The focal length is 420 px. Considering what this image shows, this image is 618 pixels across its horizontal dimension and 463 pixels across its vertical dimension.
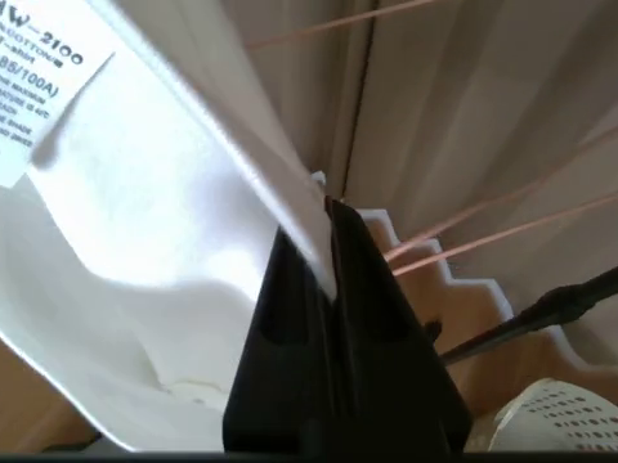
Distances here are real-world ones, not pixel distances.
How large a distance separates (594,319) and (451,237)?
0.400 m

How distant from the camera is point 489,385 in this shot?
118.2 cm

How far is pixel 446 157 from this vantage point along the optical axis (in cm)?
93.5

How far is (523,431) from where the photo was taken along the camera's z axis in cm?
111.7

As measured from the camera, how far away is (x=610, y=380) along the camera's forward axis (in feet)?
3.849

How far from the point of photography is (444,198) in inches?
42.54

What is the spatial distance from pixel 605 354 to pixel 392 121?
837mm

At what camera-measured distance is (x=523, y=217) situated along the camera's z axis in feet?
3.039

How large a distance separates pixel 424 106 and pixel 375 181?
1.062 feet

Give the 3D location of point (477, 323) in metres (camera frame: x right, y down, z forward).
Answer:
(0.495, 0.272, 1.254)

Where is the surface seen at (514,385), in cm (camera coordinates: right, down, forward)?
(57.1, 42.9, 118.4)

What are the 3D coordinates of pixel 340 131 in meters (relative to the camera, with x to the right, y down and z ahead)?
(0.077, -0.244, 1.029)

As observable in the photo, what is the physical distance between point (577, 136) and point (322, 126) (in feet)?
2.096

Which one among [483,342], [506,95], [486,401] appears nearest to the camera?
[483,342]

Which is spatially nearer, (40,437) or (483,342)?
(483,342)

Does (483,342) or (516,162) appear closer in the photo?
(483,342)

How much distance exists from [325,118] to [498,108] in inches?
18.86

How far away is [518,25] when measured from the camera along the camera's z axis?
2.073ft

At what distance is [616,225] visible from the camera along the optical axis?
820mm

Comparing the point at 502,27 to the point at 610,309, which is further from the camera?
the point at 610,309

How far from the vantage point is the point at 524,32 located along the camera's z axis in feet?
2.122

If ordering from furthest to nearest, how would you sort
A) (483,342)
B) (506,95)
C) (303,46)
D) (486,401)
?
(486,401)
(303,46)
(506,95)
(483,342)

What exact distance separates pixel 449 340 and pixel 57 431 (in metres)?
1.124
